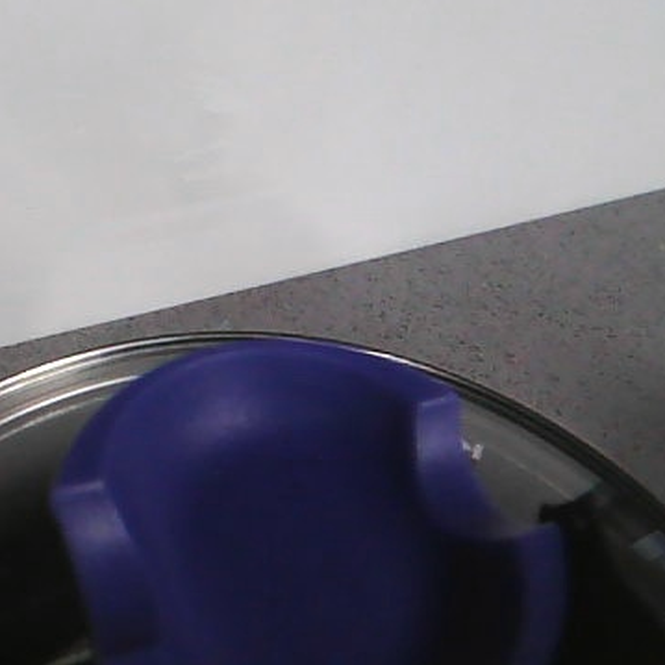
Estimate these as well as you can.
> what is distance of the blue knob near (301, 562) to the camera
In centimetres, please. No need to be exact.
11 cm
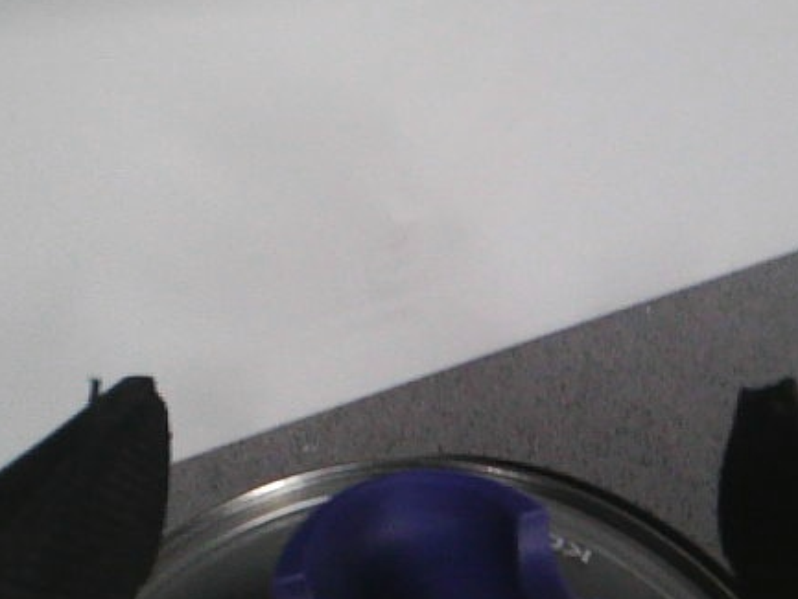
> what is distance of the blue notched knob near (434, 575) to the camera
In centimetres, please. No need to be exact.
18 cm
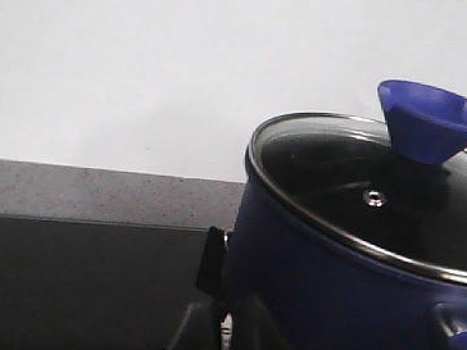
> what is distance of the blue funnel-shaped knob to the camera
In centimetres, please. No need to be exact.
29 cm
